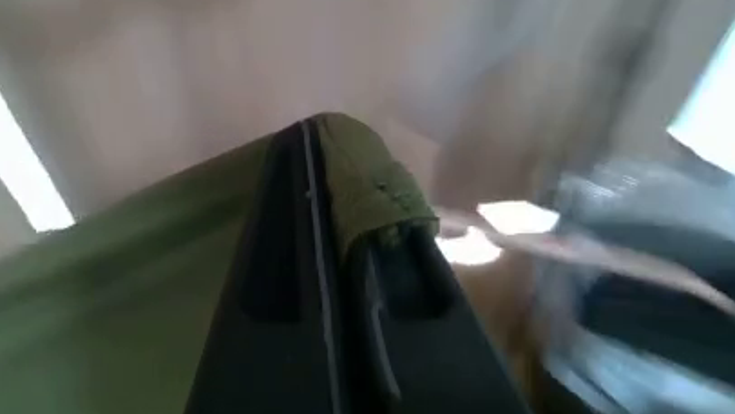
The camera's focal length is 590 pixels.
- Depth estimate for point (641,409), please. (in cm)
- Its depth is about 82.5 cm.
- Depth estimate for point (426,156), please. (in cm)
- Its depth is about 101.6 cm.
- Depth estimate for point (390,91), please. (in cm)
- Its depth is about 86.8 cm.
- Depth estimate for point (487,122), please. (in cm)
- Its depth is about 102.8 cm.
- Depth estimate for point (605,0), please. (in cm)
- Its depth is about 93.5 cm.
